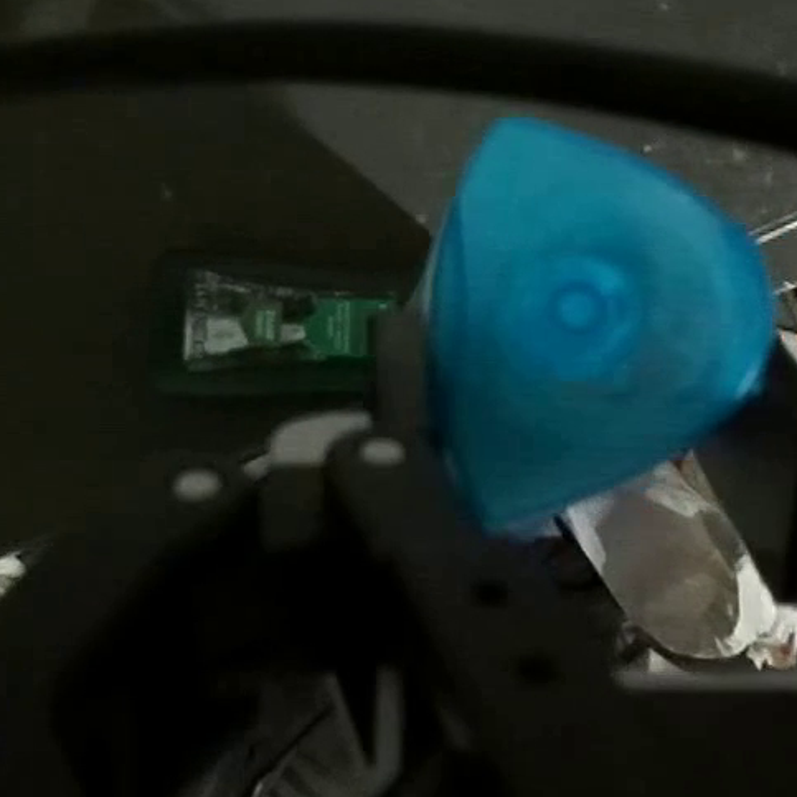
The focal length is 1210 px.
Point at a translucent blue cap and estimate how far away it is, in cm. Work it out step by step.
Position in the image: (594, 297)
Opposite edges: (427, 291), (738, 405)
Size in pixels = √((738 - 427)² + (405 - 291)²) = 331 px
Actual size ≈ 4.1 cm
Depth = focal length · actual size / size in pixels = 1210 · 4.1 / 331 = 15.0 cm
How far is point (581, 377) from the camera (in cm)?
14.6
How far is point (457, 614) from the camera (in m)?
0.092
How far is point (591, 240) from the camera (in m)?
0.153
